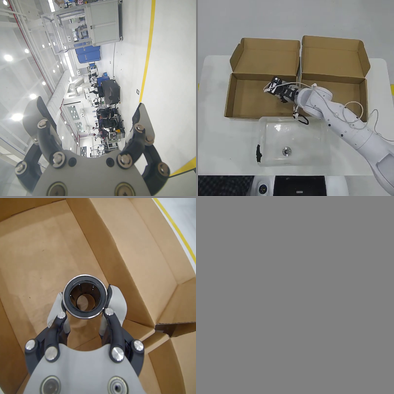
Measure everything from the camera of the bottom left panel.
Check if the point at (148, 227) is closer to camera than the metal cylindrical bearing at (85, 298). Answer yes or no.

No

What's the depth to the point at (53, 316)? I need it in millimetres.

Approximately 89 mm

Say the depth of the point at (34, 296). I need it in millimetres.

Approximately 154 mm

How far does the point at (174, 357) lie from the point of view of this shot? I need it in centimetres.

Approximately 14.3 cm

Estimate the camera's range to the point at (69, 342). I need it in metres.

Approximately 0.163 m

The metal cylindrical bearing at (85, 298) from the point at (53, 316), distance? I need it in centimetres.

Approximately 8.9 cm

